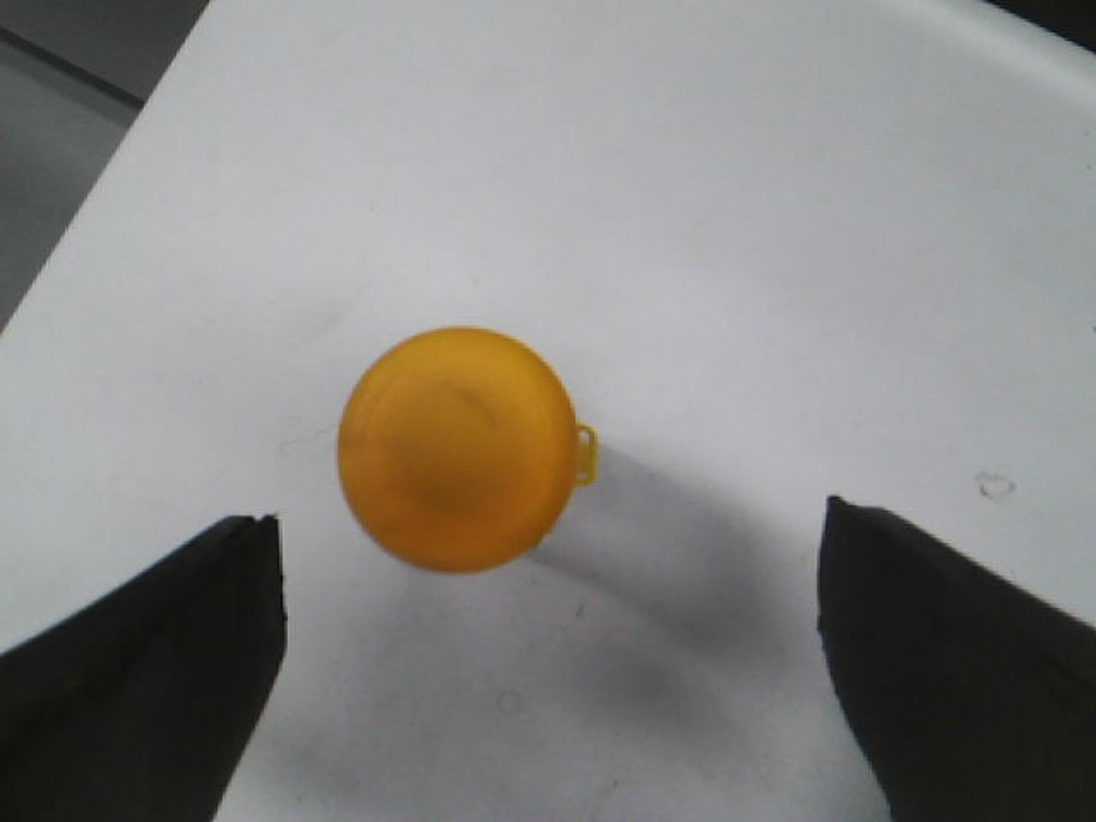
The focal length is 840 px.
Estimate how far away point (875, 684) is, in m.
0.10
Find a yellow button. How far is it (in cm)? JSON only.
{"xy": [466, 449], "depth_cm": 13.1}
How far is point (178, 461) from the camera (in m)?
0.20
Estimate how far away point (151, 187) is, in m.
0.21
